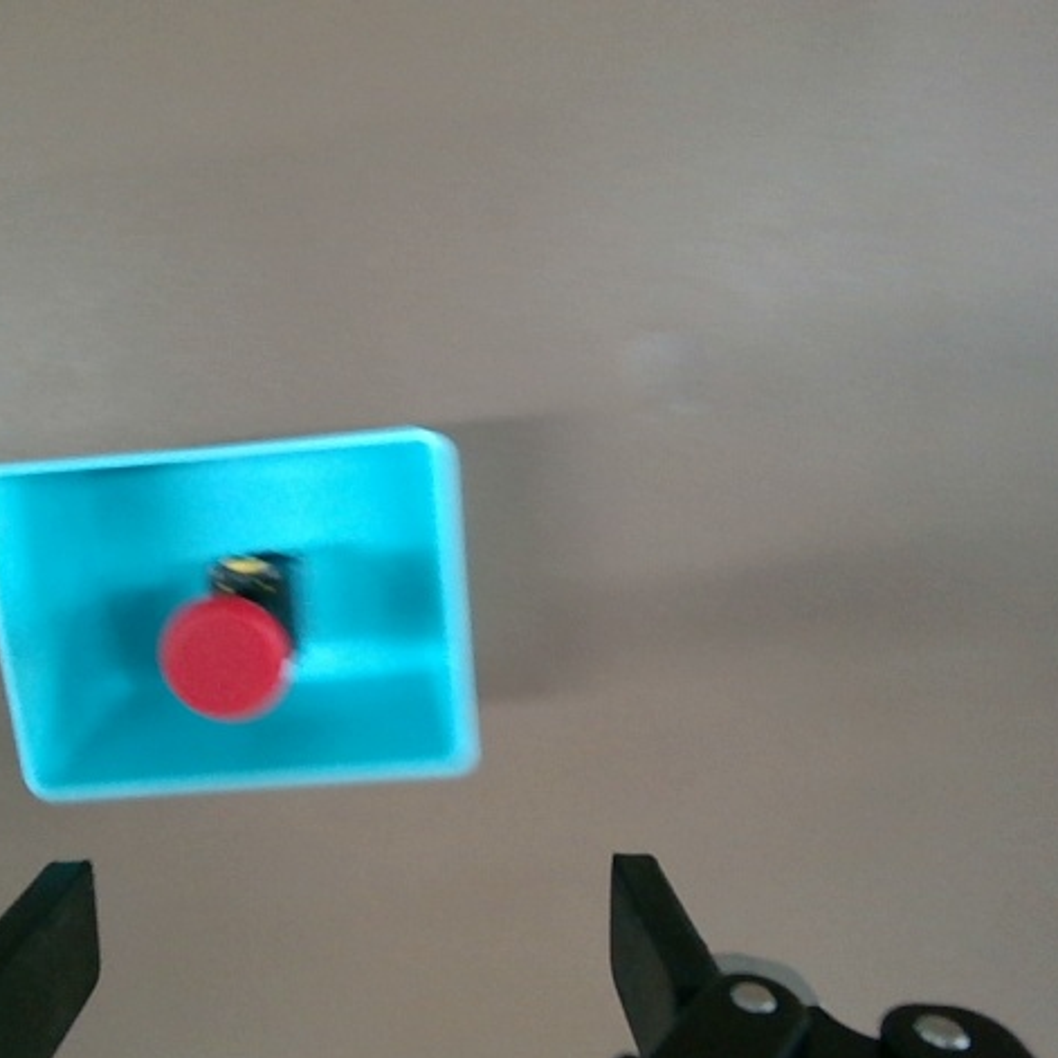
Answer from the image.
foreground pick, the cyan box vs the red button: The red button.
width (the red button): 3.7 cm.
